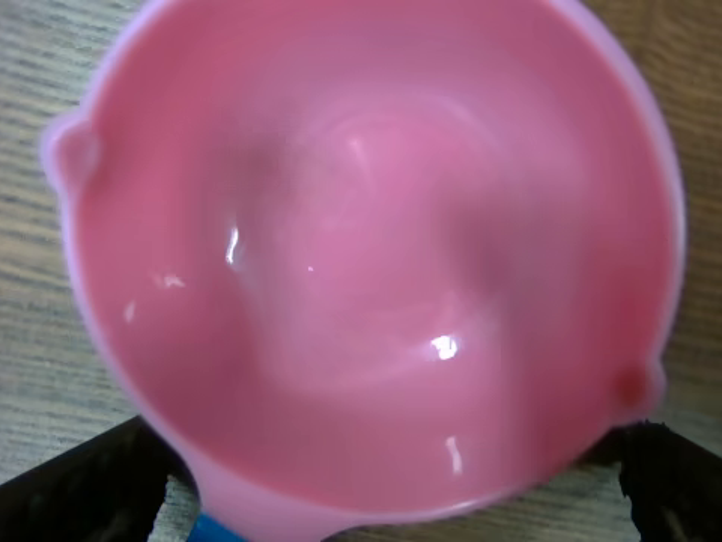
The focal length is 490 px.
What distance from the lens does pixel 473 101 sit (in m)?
0.09

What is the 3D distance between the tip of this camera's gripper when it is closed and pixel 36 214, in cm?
8.6

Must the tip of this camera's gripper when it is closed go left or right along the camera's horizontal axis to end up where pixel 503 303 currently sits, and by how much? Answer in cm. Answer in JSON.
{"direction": "right", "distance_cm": 1.9}

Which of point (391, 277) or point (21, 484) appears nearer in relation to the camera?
point (21, 484)

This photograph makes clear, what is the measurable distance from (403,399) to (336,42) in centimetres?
6.6

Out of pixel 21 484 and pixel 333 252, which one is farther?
pixel 333 252

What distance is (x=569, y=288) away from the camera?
0.09 meters

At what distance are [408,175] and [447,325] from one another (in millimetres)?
29

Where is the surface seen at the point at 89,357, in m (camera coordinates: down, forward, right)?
(0.018, 0.104, -0.055)

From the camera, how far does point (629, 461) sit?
3.70 inches

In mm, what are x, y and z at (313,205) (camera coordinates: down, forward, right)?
(-12, 93, -9)

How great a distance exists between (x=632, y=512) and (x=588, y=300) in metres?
0.04

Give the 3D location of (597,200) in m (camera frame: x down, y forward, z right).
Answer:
(-0.013, 0.086, 0.044)

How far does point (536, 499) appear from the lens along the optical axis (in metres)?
0.10

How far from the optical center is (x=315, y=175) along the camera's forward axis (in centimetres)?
9.2

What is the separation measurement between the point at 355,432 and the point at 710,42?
0.10 metres

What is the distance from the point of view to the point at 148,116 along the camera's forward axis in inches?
3.43

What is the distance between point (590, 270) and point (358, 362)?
4.7 cm

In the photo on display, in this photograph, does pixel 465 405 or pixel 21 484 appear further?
pixel 465 405

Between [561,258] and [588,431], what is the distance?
0.03m

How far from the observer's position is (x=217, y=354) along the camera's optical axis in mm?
92

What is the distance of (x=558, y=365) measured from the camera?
9.0cm

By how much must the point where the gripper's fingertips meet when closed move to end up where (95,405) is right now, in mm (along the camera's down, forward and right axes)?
(-6, 10, -62)

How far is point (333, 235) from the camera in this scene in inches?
3.65
